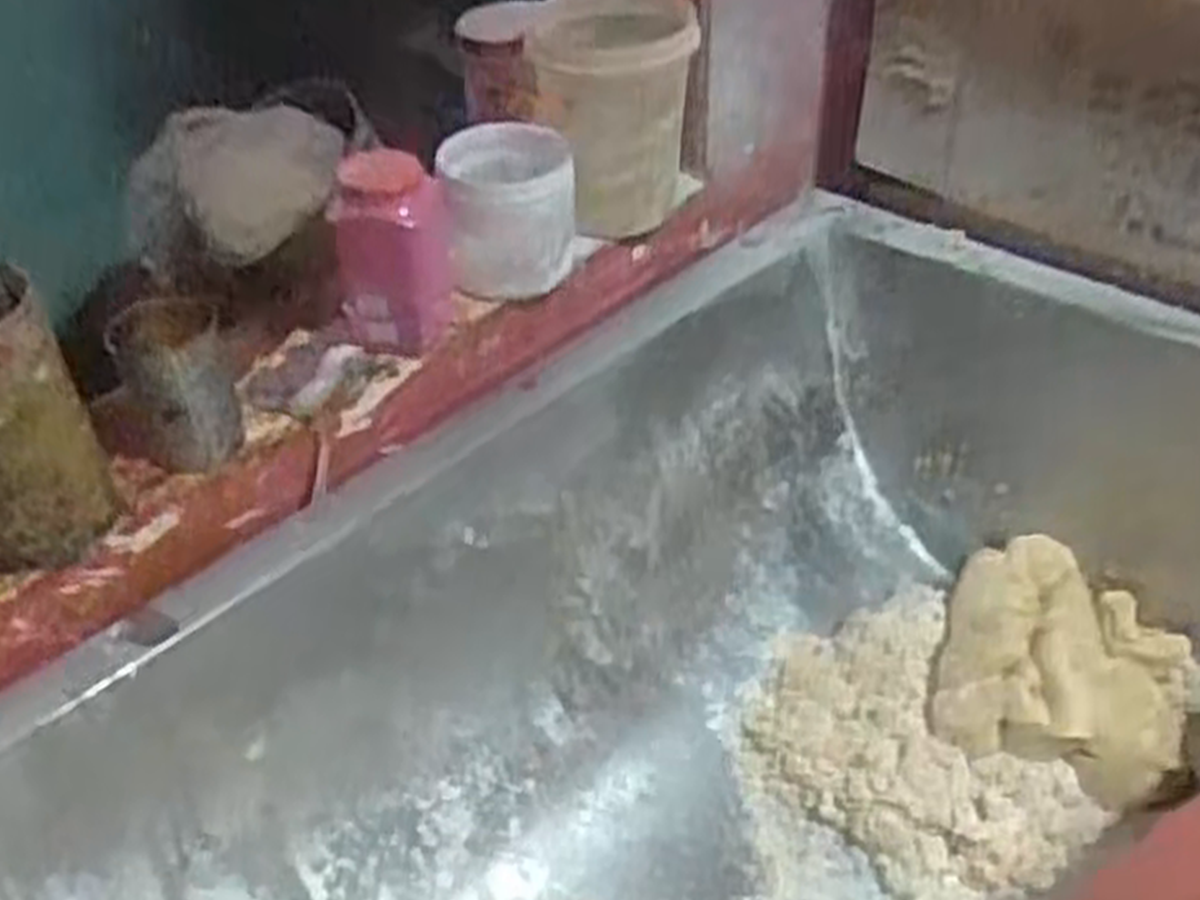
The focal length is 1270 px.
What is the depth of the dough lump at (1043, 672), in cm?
115.2
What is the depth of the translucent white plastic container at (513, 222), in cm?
104.4
